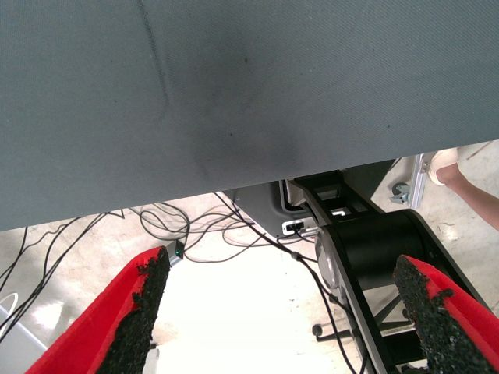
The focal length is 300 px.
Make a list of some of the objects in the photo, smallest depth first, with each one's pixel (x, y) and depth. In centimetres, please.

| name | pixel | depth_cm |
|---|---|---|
| black cylinder | [372, 245] | 48.8 |
| black metal frame | [335, 199] | 78.5 |
| silver metal post | [418, 178] | 133.5 |

